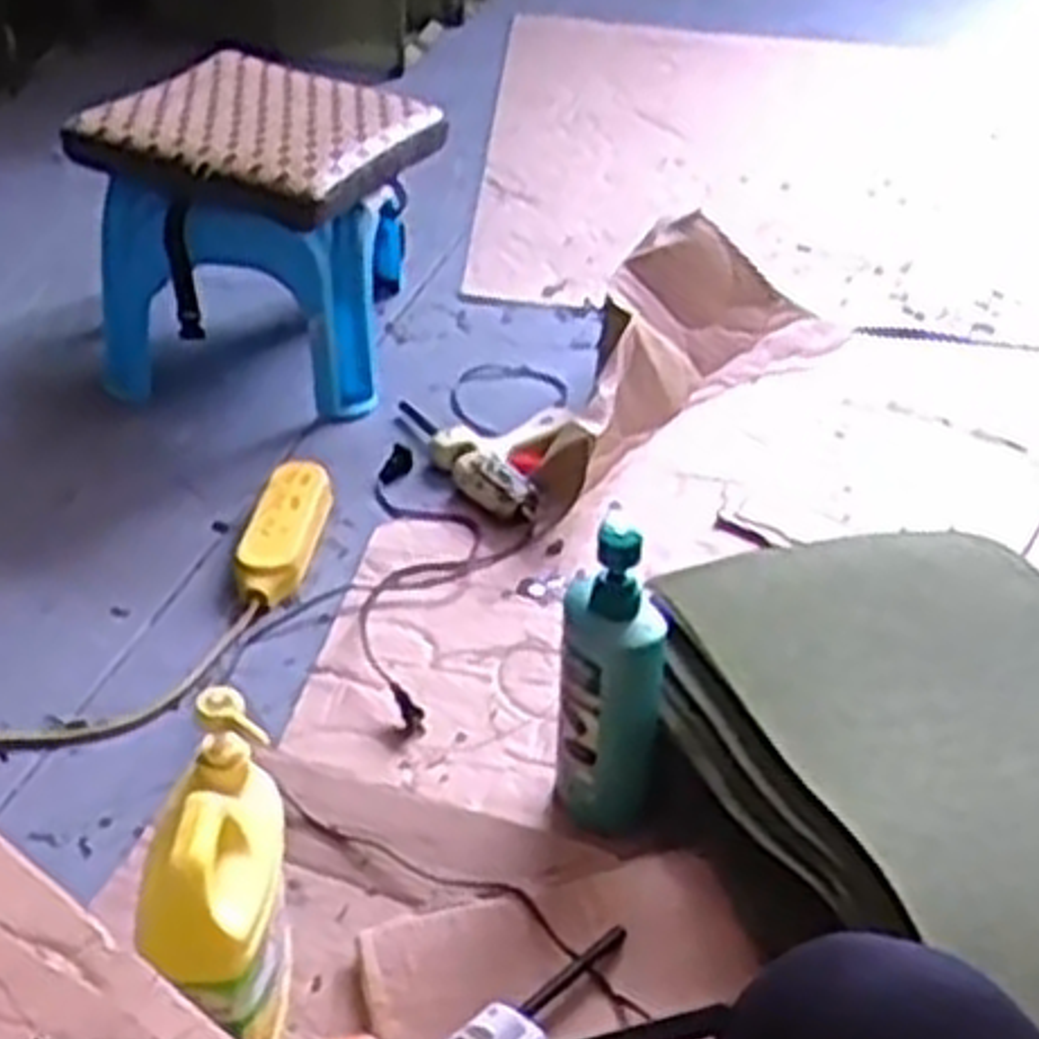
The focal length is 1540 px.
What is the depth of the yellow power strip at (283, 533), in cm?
143.6
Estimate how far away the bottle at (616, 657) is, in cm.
112.1
